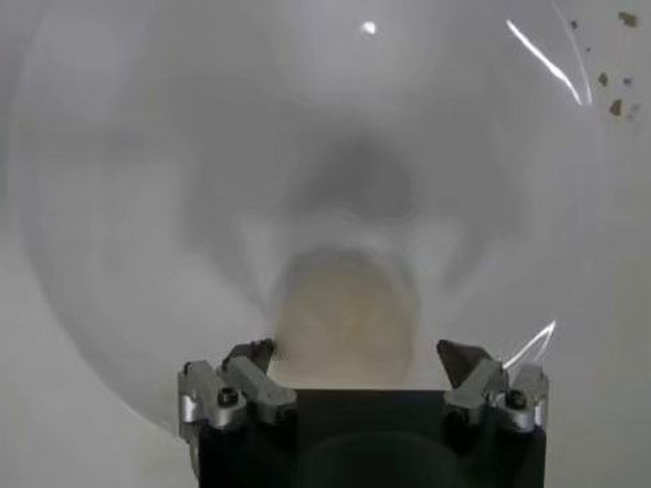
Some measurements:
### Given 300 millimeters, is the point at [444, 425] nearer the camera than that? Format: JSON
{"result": true}

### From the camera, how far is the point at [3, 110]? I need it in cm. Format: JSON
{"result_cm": 23.0}

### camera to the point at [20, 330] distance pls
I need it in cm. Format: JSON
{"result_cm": 23.8}

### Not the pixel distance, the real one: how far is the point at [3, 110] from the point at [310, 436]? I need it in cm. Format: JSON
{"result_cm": 22.9}

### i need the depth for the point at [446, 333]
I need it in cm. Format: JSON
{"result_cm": 27.4}

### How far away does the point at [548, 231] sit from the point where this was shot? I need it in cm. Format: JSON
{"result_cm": 27.2}

